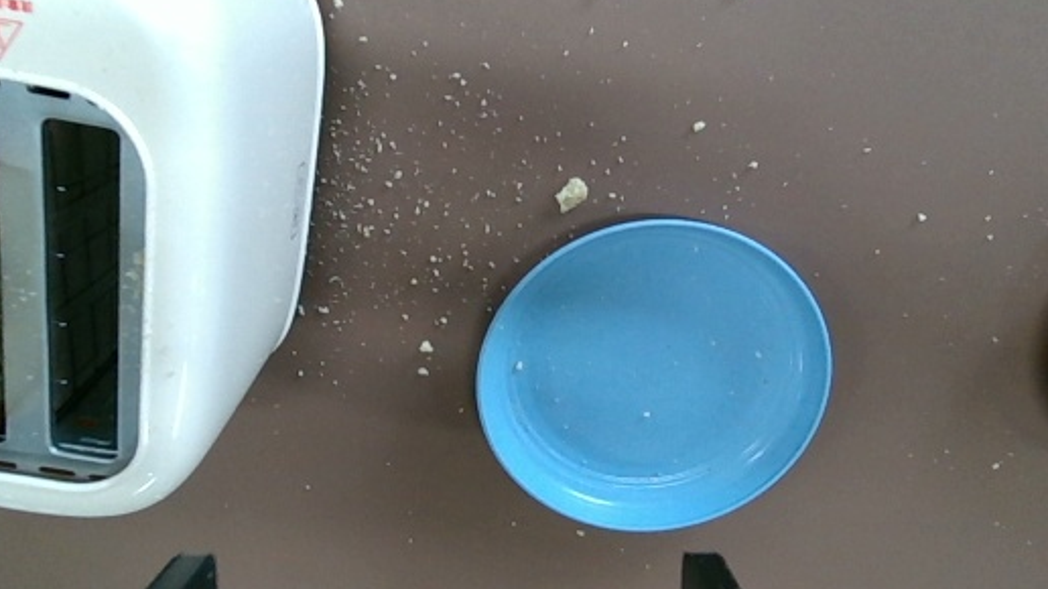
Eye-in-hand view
Suppose another picture is butted against this photo's left edge. Is the toaster nearer that shared border than the opposite edge? Return JSON. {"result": "yes"}
If you faced the camera, which of your ears, right or left, would be farther from the toaster? Return JSON. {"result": "left"}
